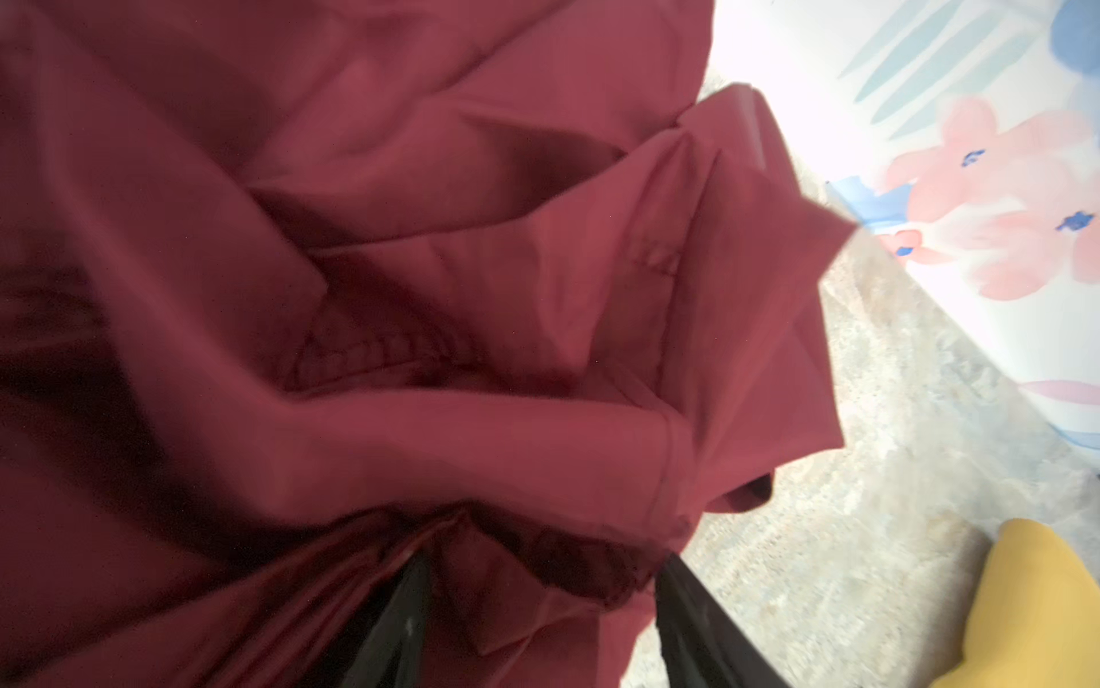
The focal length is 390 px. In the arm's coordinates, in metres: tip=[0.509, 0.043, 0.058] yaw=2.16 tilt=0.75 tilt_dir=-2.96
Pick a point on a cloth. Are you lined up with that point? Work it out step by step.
Cloth: at (425, 199)
Where the gripper would land if lowered vertically: (495, 536)
Error right in the image ≈ -0.032 m
Error up in the image ≈ 0.079 m
Image right, in the arm's axes = (cos(yaw), sin(yaw)) = (cos(2.16), sin(2.16)) = (-0.556, 0.831)
Image up, in the arm's axes = (-sin(yaw), cos(yaw)) = (-0.831, -0.556)
Move = error right * image right + error up * image up = -0.032 * (-0.556, 0.831) + 0.079 * (-0.831, -0.556) = (-0.048, -0.071) m
Target = tip + move = (0.509, 0.043) + (-0.048, -0.071) = (0.461, -0.028) m
Distance to move = sqrt((-0.048)^2 + (-0.071)^2) = 0.086 m
Lined up (within 0.02 m)? 0.086 >= 0.02, so no
